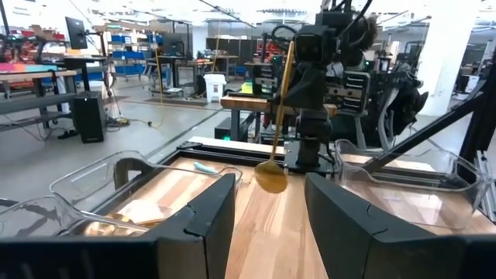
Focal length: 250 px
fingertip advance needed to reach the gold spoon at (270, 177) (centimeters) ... 22.3
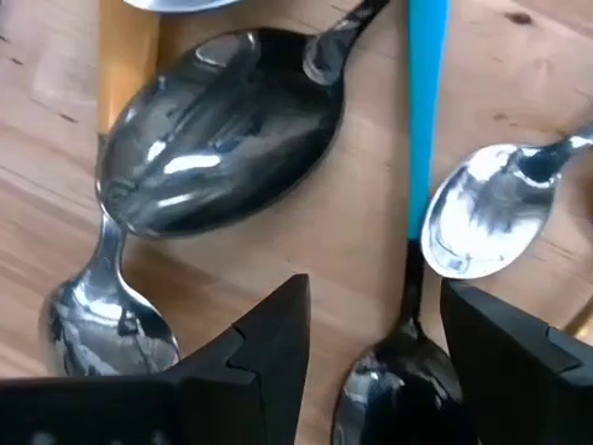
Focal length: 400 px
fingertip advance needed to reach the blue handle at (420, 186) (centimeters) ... 1.2
